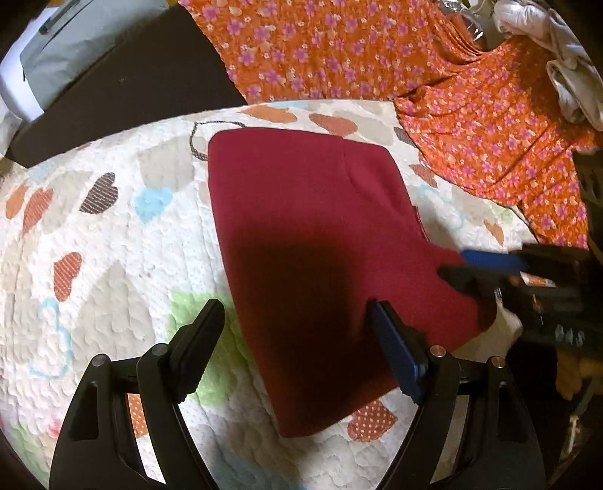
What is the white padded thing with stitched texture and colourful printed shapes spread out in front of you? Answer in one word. Quilt
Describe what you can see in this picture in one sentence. A folded dark red piece of cloth lies on a white quilt printed with hearts and other shapes, with black gripper jaws in front of it, another black gripper at the right, and orange flowered fabric behind.
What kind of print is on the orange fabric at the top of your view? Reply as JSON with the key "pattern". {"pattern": "floral"}
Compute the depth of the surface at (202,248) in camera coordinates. approximately 20.3 cm
